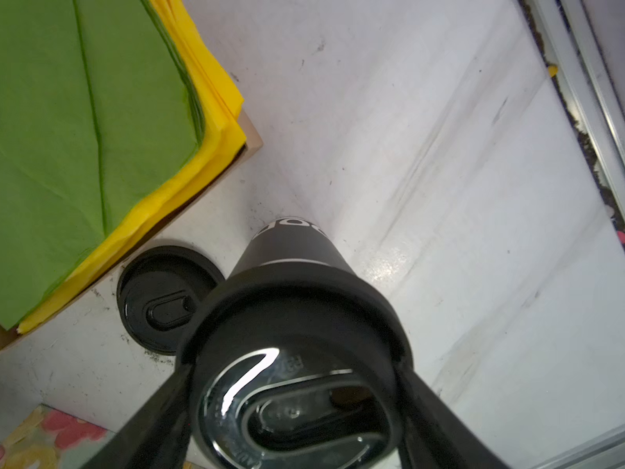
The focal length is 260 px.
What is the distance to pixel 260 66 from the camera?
16.1 cm

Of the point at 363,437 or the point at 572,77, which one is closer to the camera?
the point at 363,437

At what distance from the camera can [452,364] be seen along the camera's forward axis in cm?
24.5

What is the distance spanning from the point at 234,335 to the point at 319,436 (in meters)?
0.041

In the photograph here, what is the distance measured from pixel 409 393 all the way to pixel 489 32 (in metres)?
0.196

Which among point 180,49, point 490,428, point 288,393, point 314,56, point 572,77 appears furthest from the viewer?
point 490,428

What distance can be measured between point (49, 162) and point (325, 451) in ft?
0.594

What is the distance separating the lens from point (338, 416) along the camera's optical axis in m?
0.086

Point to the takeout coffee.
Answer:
(292,247)

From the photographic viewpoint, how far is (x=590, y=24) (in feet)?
0.618

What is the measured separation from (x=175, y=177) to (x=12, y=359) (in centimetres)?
25.5

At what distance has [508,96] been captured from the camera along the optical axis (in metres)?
0.179

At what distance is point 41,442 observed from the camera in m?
0.217

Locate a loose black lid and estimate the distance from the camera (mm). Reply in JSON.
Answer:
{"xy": [163, 300], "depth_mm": 191}

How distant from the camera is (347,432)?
0.084 meters

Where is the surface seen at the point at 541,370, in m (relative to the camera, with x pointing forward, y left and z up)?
(0.253, -0.199, -0.111)

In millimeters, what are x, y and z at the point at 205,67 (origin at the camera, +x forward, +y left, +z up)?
(104, 45, 65)

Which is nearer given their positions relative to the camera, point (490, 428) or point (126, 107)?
point (126, 107)

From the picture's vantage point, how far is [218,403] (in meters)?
0.077
